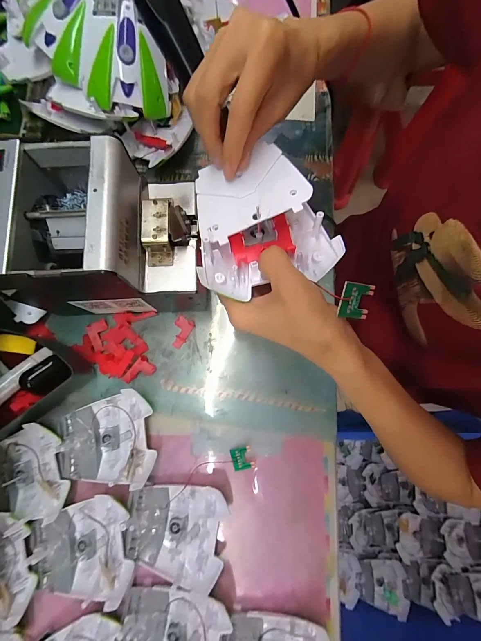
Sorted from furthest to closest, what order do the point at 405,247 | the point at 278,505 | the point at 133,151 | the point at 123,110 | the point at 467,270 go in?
1. the point at 133,151
2. the point at 123,110
3. the point at 278,505
4. the point at 405,247
5. the point at 467,270

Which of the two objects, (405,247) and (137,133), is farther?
(137,133)

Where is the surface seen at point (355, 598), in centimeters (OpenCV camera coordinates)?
(25.8, 62.5, 66.1)

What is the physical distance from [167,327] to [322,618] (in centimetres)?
35.1

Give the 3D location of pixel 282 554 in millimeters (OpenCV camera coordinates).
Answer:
(44, 249, 312)

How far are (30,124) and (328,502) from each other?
0.64 metres

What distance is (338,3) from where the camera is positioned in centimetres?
65.1

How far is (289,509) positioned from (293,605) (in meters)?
0.09

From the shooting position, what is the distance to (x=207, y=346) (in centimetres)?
36.3

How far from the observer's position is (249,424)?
34.5 centimetres

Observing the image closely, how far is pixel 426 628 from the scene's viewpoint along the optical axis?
0.61 meters

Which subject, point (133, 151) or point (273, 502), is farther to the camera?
point (133, 151)

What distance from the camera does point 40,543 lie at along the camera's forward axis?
0.31 metres

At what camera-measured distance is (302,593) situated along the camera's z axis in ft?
1.02

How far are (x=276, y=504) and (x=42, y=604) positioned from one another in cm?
27.4

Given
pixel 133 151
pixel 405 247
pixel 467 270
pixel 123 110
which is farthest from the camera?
pixel 133 151

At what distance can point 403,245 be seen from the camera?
0.995 feet

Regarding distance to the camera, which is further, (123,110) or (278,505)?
(123,110)

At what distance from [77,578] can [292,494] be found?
24.3 cm

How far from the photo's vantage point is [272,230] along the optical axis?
0.23m

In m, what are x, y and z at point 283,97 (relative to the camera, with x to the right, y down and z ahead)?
(0.030, -0.155, 0.204)

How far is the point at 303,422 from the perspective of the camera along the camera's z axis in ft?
1.12

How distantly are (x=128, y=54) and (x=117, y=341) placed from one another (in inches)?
12.90
